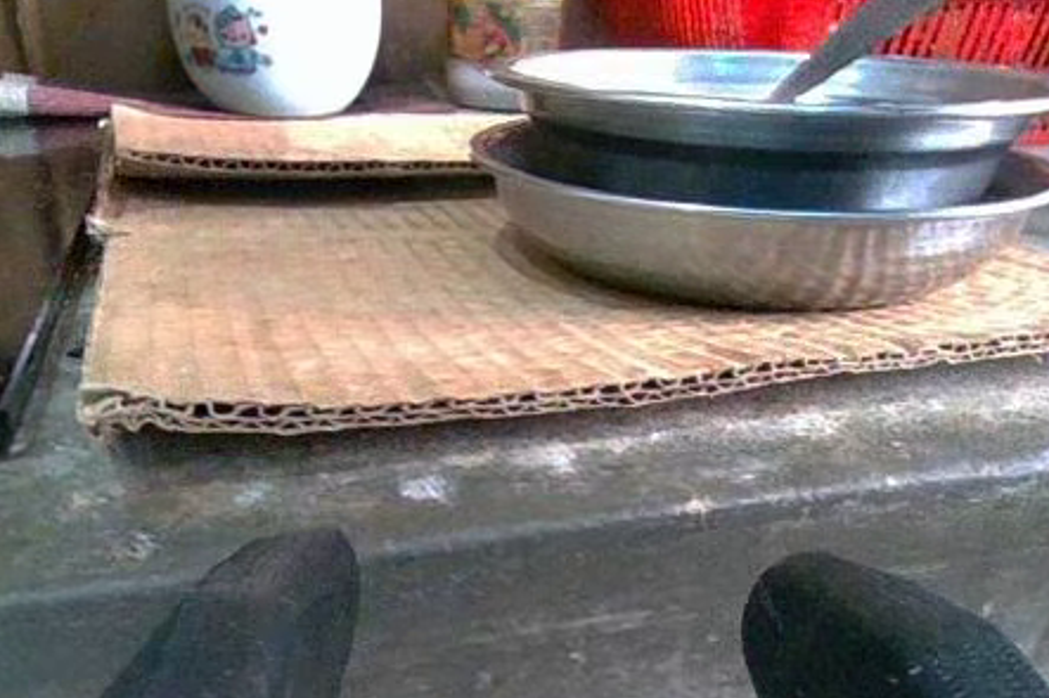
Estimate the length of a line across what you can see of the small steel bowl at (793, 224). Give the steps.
True size ≈ 12.4 cm
Edge pixels: (506, 208), (1017, 238)
Size in pixels = √((1017 - 506)² + (238 - 208)²) = 512 px
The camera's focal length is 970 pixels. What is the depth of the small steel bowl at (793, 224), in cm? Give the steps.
Depth = focal length · true size / size in pixels = 970 · 12.4 / 512 = 23.5 cm
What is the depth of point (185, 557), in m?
0.146
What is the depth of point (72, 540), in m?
0.148
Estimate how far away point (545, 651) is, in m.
0.170
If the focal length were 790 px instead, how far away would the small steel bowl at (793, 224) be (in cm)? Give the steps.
Depth = focal length · true size / size in pixels = 790 · 12.4 / 512 = 19.1 cm
